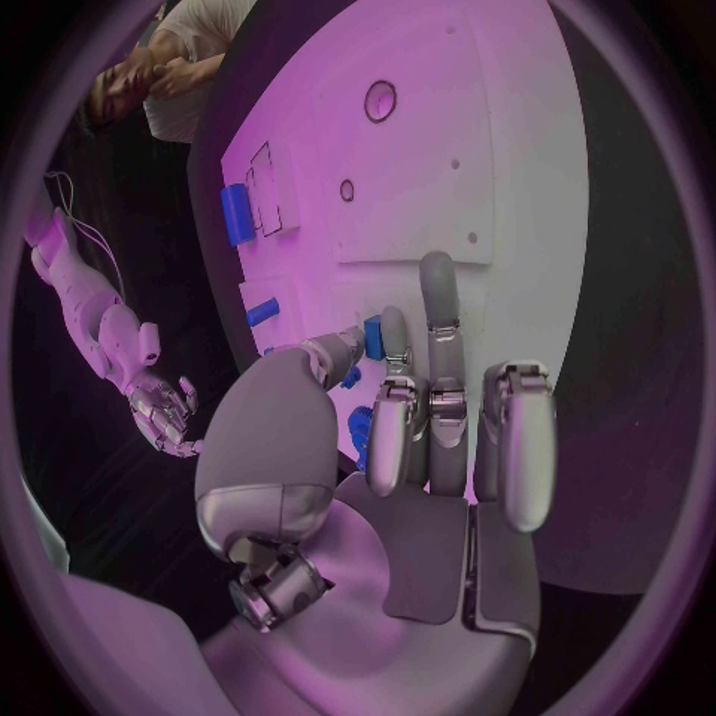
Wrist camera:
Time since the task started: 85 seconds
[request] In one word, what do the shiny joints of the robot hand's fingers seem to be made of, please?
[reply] Metal
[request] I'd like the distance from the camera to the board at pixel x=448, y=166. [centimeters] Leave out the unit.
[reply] 8
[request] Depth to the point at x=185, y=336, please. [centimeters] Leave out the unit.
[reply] 72
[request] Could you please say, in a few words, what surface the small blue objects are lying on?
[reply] On the white table
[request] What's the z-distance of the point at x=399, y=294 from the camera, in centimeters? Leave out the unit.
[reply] 13
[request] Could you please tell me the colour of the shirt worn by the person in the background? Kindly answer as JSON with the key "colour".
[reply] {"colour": "white"}
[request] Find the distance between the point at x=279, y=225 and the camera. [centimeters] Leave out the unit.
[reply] 15
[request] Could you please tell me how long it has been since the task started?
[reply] 85 seconds
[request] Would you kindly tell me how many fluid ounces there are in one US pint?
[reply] There are 16 US fluid ounces in one US pint.
